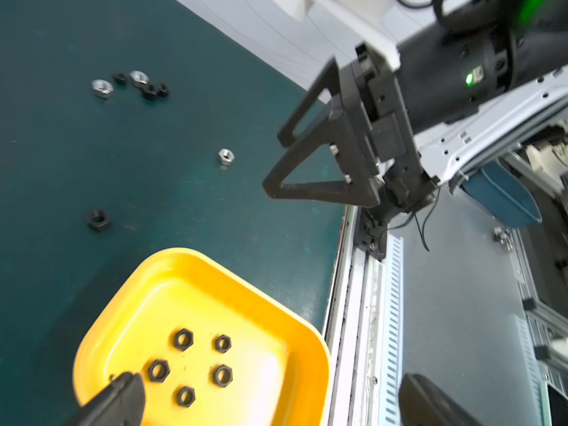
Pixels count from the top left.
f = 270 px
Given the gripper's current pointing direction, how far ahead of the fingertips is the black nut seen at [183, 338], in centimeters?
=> 17.3 centimeters
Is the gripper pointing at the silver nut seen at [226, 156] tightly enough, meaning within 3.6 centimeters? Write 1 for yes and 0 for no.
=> 0
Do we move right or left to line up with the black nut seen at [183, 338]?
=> left
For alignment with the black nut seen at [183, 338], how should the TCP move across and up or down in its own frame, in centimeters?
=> left: 10.5 centimeters / down: 15.8 centimeters
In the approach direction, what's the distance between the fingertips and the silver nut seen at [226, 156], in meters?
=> 0.413 meters
